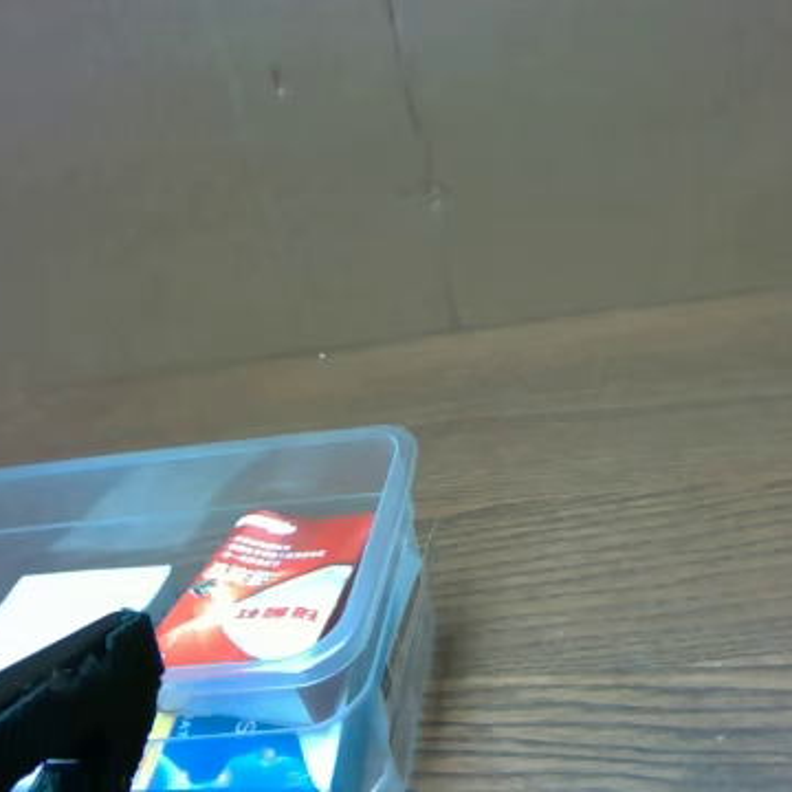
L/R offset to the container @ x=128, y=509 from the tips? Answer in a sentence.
With respect to the gripper tips, the lateral displacement of the container @ x=128, y=509 is 17.6 cm to the left.
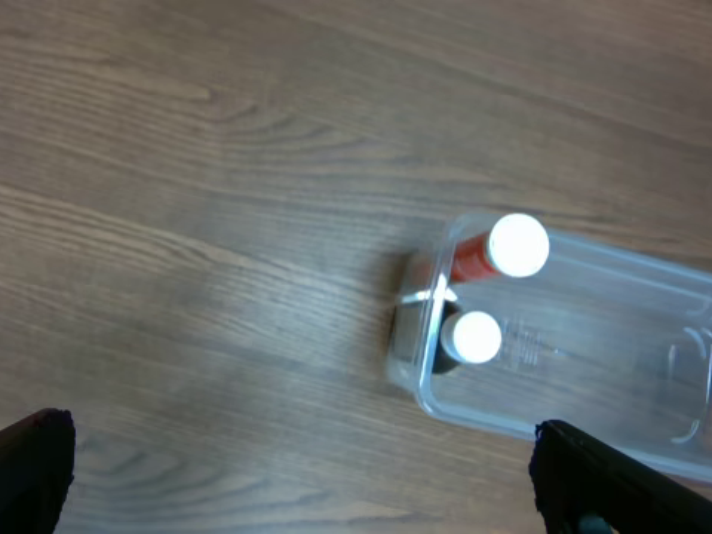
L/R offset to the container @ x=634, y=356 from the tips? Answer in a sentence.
With respect to the gripper tips, the lateral displacement of the container @ x=634, y=356 is 29.3 cm to the right.
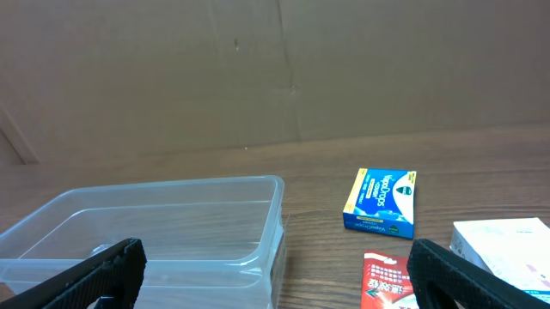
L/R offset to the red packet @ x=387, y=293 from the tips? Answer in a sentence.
With respect to the gripper tips, the lateral displacement of the red packet @ x=387, y=293 is 9.9 cm to the right.
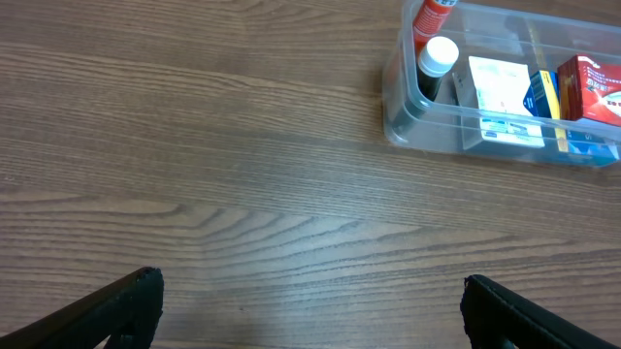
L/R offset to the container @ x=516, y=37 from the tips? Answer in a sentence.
With respect to the gripper tips, the lateral displacement of the container @ x=516, y=37 is 23.1 cm to the right.
